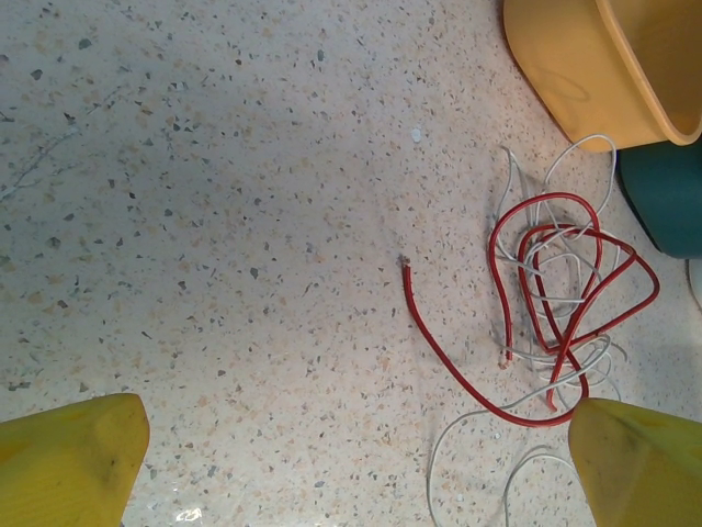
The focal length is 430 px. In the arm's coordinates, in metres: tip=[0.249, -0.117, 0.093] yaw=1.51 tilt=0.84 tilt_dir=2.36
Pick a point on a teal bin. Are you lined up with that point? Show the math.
Teal bin: at (661, 172)
Going straight down, the gripper lands at: (227, 376)
Offset right in the picture ≈ 0.309 m
Offset up in the picture ≈ 0.130 m
Picture right, in the arm's axes = (cos(yaw), sin(yaw)) = (cos(1.51), sin(1.51)) = (0.061, 0.998)
Picture up, in the arm's axes = (-sin(yaw), cos(yaw)) = (-0.998, 0.061)
Move = offset right × picture right + offset up × picture up = 0.309 × (0.061, 0.998) + 0.130 × (-0.998, 0.061) = (-0.111, 0.316) m
Target = tip + move = (0.249, -0.117) + (-0.111, 0.316) = (0.138, 0.199) m
Distance to move = √((-0.111)² + 0.316²) = 0.335 m
Lined up (within 0.02 m)? 0.335 ≥ 0.02, so no
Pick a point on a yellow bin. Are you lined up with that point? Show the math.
Yellow bin: at (612, 66)
Going straight down, the gripper lands at: (227, 376)
Offset right in the picture ≈ 0.193 m
Offset up in the picture ≈ 0.164 m
Picture right, in the arm's axes = (cos(yaw), sin(yaw)) = (cos(1.51), sin(1.51)) = (0.061, 0.998)
Picture up, in the arm's axes = (-sin(yaw), cos(yaw)) = (-0.998, 0.061)
Move = offset right × picture right + offset up × picture up = 0.193 × (0.061, 0.998) + 0.164 × (-0.998, 0.061) = (-0.152, 0.203) m
Target = tip + move = (0.249, -0.117) + (-0.152, 0.203) = (0.097, 0.086) m
Distance to move = √((-0.152)² + 0.203²) = 0.254 m
Lined up (within 0.02 m)? 0.254 ≥ 0.02, so no
